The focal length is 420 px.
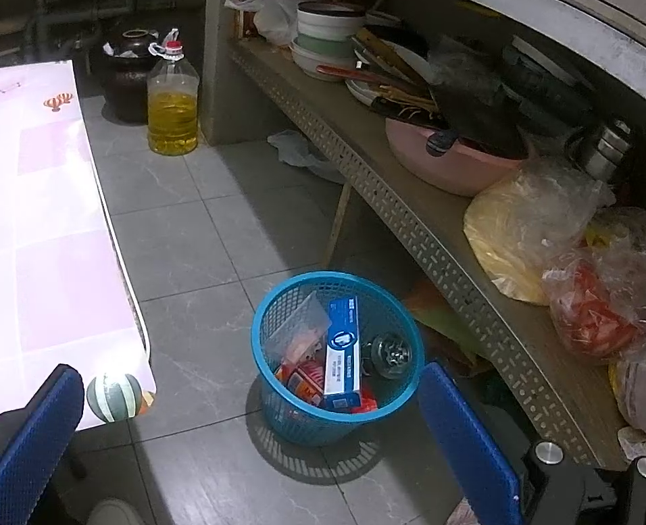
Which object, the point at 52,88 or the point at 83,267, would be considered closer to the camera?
the point at 83,267

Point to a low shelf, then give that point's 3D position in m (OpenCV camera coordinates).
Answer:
(422, 218), at (0.138, -0.059, 0.560)

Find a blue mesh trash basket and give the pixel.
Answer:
(336, 357)

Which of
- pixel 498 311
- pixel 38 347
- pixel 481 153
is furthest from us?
pixel 481 153

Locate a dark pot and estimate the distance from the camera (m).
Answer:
[128, 73], 1.115 m

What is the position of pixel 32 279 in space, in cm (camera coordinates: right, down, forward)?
(-19.0, 1.2, 22.6)

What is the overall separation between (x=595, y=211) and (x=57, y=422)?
522mm

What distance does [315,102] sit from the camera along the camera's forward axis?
76.4 cm

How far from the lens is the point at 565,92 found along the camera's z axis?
0.628 m

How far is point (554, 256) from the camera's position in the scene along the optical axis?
1.393 ft

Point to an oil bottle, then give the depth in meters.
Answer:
(174, 103), 1.099 meters

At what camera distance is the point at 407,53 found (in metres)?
0.805

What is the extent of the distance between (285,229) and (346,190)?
0.328m

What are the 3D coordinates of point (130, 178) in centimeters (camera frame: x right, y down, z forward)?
(-53.5, -23.8, 106.2)

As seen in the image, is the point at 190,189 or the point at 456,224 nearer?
the point at 456,224

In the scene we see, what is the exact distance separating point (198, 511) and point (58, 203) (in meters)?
0.512

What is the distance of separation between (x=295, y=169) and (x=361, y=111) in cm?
49.5

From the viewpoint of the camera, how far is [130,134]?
1222mm

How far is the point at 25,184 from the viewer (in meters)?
0.289

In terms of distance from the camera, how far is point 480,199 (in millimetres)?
554

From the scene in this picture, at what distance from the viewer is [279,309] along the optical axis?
2.073ft
